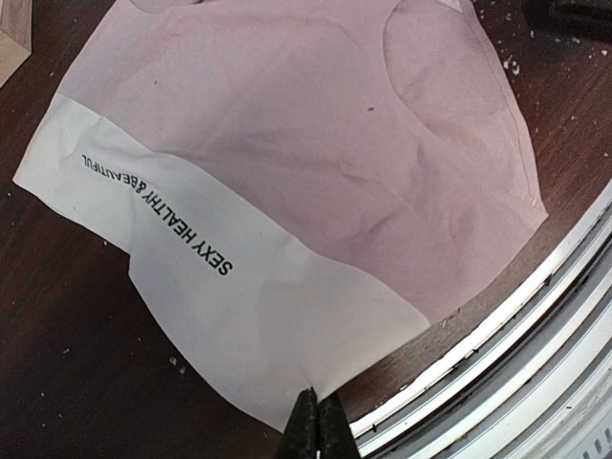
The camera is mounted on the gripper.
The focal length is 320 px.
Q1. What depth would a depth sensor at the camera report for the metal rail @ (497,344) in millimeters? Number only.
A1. 167

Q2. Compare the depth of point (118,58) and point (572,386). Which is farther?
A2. point (118,58)

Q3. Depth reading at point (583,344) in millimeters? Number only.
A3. 144

